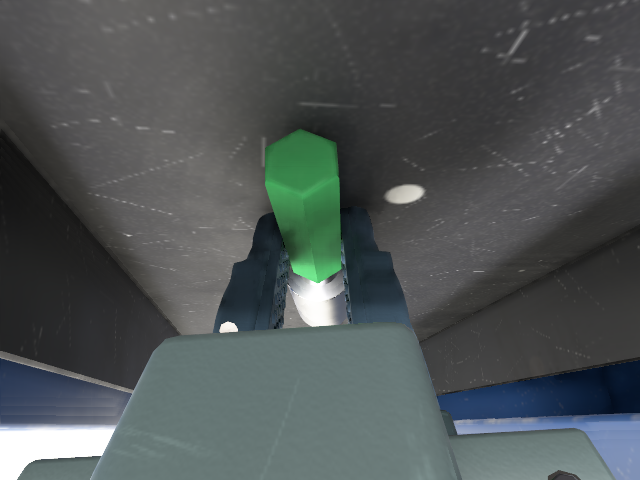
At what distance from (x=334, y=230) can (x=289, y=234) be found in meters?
0.014

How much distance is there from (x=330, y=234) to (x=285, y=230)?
1.4 cm

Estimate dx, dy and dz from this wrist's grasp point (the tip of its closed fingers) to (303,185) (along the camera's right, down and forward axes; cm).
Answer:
(-0.2, -0.9, -6.2)

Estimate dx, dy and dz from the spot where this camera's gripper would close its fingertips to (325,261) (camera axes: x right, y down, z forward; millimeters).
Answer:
(4, 12, -17)

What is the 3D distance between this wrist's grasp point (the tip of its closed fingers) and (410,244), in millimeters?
59

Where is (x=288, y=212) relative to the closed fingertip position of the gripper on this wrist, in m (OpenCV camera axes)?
(-0.007, -0.003, -0.051)

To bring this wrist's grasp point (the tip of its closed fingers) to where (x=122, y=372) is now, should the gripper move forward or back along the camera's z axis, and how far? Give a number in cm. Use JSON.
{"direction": "forward", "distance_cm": 4.9}

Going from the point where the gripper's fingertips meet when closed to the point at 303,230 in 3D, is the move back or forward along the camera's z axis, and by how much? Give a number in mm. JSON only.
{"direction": "back", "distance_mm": 44}

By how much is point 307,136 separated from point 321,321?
0.386 ft

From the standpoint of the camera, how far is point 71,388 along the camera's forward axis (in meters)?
0.168

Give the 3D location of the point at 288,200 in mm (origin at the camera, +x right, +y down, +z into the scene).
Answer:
(-8, -10, 111)

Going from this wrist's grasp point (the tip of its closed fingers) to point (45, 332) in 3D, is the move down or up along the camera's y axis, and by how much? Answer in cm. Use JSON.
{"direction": "down", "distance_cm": 3.5}

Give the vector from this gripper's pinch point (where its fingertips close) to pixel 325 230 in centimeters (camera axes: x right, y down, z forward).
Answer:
(0.4, 0.1, -3.9)

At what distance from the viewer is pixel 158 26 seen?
0.089 meters

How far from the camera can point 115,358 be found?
0.678ft

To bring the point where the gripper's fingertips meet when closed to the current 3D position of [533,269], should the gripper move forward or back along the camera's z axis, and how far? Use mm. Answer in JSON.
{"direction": "forward", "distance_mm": 80}

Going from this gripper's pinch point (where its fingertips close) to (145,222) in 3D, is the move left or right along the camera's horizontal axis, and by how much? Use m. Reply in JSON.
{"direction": "left", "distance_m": 0.068}

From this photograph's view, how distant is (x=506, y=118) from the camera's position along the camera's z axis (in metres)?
0.121

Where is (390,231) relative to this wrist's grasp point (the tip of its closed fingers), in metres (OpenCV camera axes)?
(0.034, 0.001, 0.021)

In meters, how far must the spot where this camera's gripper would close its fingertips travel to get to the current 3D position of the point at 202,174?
0.049
